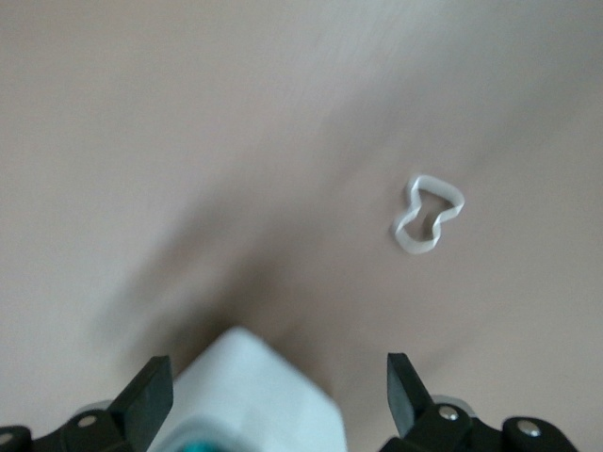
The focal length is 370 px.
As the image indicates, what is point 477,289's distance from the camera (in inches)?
12.38

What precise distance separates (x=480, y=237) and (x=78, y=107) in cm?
33.6

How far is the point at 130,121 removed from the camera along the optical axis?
0.278 meters

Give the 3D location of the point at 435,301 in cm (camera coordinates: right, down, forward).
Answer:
(11.5, 6.5, 31.7)

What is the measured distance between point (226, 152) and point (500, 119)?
21.3 centimetres

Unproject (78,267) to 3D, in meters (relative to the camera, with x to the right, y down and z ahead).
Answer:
(-0.194, 0.035, 0.312)

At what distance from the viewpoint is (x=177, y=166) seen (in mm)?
287

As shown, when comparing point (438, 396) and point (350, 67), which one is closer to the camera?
point (350, 67)

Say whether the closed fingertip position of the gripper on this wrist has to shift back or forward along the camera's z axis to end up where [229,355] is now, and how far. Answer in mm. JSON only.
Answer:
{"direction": "forward", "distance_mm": 117}

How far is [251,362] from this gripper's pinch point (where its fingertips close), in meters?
0.138

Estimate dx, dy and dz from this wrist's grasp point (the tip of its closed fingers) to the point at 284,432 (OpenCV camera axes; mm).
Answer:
(-3, 83, 87)

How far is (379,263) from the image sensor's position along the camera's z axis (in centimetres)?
30.7

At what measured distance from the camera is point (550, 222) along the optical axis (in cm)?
30.0

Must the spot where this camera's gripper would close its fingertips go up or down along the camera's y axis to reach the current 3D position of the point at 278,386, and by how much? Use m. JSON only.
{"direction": "down", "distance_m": 0.066}

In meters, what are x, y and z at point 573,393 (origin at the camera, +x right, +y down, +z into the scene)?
(0.252, 0.155, 0.338)

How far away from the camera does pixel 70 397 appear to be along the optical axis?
1.146 feet

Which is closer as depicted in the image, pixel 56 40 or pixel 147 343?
pixel 56 40

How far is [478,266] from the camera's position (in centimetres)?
30.9

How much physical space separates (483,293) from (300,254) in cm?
16.3

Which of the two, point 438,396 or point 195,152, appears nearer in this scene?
point 195,152

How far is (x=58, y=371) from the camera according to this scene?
341 millimetres

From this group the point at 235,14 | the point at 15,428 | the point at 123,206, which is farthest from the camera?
the point at 123,206

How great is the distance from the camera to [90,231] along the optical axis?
0.993 ft

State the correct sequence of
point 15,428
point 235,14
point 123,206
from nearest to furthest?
point 15,428, point 235,14, point 123,206

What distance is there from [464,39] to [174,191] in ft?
0.812

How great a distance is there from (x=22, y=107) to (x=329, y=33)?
0.784 ft

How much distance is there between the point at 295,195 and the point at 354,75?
10.1 cm
